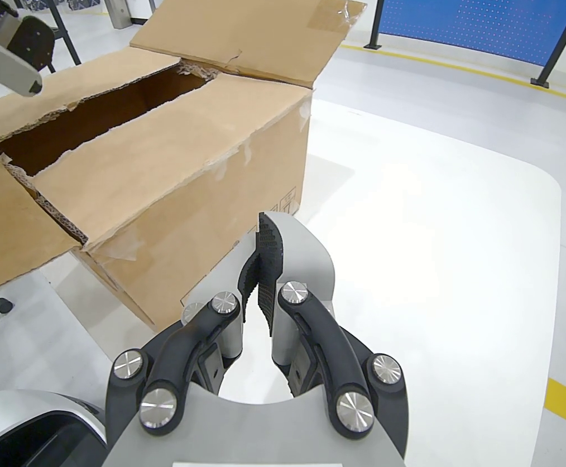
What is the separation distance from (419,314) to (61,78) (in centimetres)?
48.7

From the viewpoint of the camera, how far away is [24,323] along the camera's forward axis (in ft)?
2.915

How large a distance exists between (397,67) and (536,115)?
1.092 metres

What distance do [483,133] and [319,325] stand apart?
2048 millimetres

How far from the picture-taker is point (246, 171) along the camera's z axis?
0.741 feet

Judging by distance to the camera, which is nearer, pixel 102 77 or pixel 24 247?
pixel 24 247

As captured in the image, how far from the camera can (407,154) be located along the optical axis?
462mm

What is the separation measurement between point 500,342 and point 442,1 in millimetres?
2902

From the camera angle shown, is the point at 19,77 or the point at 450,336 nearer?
the point at 19,77

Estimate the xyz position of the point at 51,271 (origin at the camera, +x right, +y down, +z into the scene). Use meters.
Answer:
(-0.283, 0.048, 0.301)

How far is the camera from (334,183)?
1.352 feet

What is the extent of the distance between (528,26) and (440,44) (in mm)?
641

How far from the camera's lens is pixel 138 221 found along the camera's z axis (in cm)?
15.8

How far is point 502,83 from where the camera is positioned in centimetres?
206.7

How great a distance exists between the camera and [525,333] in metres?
0.268

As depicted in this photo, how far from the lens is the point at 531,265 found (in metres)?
0.322

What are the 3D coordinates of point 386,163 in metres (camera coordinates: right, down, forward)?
(0.163, -0.112, 0.445)

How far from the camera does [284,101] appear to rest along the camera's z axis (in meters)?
0.246

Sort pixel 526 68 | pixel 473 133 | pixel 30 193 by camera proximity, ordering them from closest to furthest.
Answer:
pixel 30 193, pixel 473 133, pixel 526 68

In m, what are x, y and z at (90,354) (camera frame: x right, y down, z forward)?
(-0.641, 0.402, 0.832)

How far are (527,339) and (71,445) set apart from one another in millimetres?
789

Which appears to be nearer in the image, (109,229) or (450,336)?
(109,229)

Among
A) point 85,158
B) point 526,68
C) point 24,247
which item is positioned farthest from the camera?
point 526,68
